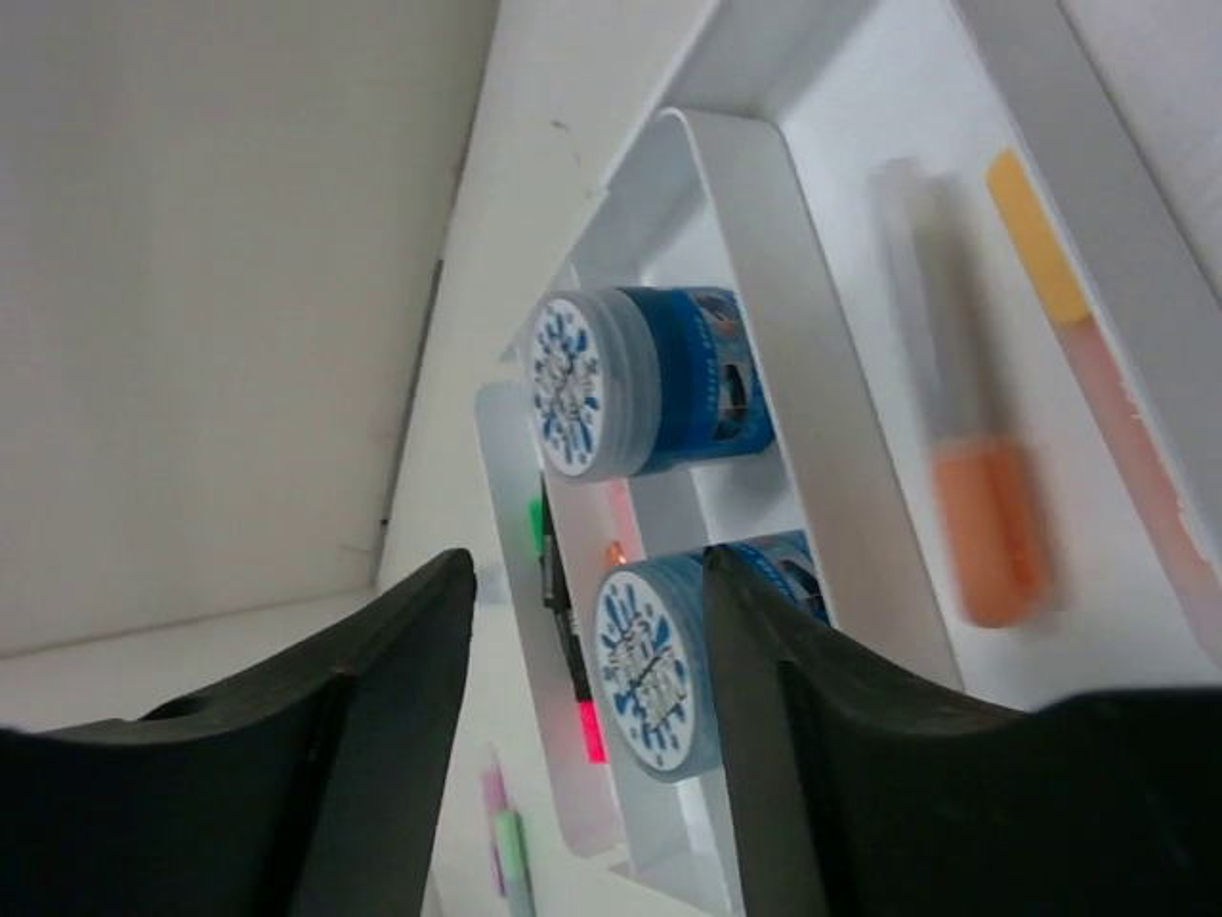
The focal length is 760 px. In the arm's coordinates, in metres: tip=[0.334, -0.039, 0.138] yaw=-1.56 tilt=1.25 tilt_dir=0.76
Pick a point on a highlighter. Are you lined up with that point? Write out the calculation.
Highlighter: at (982, 482)
Going straight down, the gripper lands at: (961, 514)
Offset right in the image: about 0.006 m
Offset up in the image: about 0.010 m
Image right, in the arm's axes = (cos(yaw), sin(yaw)) = (cos(-1.56), sin(-1.56)) = (0.011, -1.000)
Image up, in the arm's axes = (-sin(yaw), cos(yaw)) = (1.000, 0.011)
Move = offset right * image right + offset up * image up = 0.006 * (0.011, -1.000) + 0.010 * (1.000, 0.011) = (0.010, -0.006) m
Target = tip + move = (0.334, -0.039) + (0.010, -0.006) = (0.344, -0.045) m
Length of the move = sqrt(0.010^2 + (-0.006)^2) = 0.012 m
Lined up (within 0.02 m)? 0.012 < 0.02, so yes
